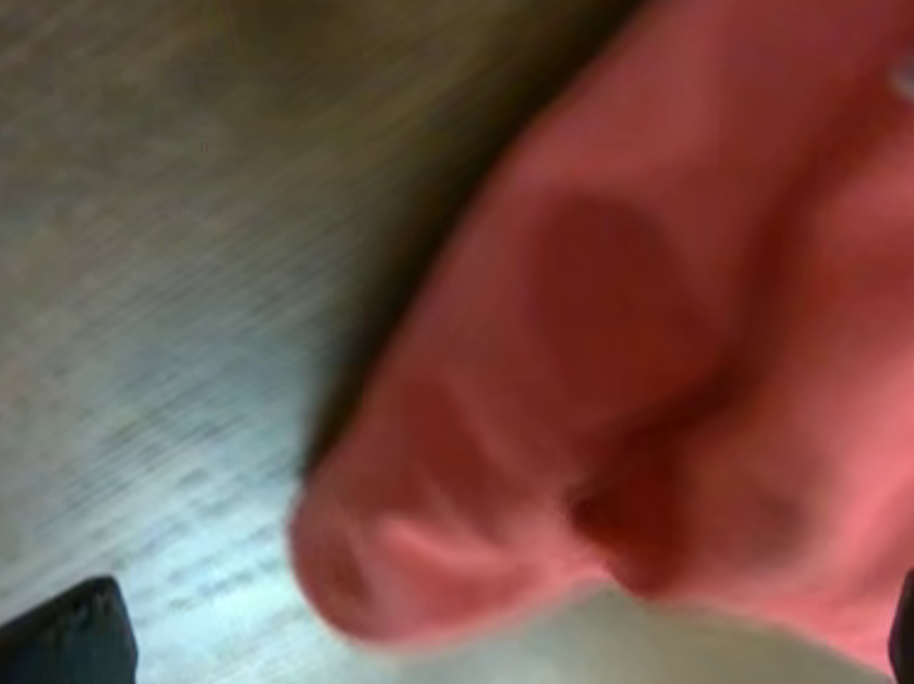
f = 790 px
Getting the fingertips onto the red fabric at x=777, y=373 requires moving 0.04 m to the right, 0.01 m up and 0.05 m forward.
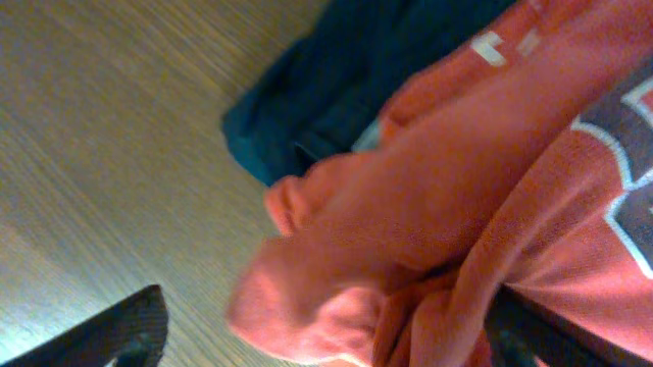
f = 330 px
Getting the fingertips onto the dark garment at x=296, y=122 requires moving 0.02 m to the left, 0.02 m up and 0.12 m forward.
